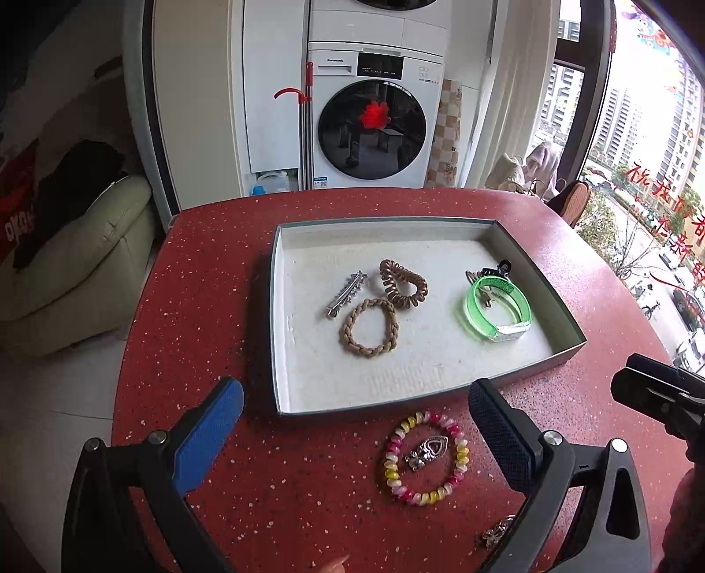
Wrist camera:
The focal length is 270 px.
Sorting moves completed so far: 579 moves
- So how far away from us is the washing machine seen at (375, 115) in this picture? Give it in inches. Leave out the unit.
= 38
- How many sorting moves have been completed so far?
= So far, 579 moves have been completed.
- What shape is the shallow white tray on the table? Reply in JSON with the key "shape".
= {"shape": "rectangular"}
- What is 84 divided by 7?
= 84 divided by 7 is 12.
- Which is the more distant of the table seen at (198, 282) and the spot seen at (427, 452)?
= table
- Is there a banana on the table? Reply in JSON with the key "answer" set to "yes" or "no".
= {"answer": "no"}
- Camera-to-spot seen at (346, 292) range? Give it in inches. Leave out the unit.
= 10
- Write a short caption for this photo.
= A gripper reaches over a red table with hair ties and bracelets in and around a tray.
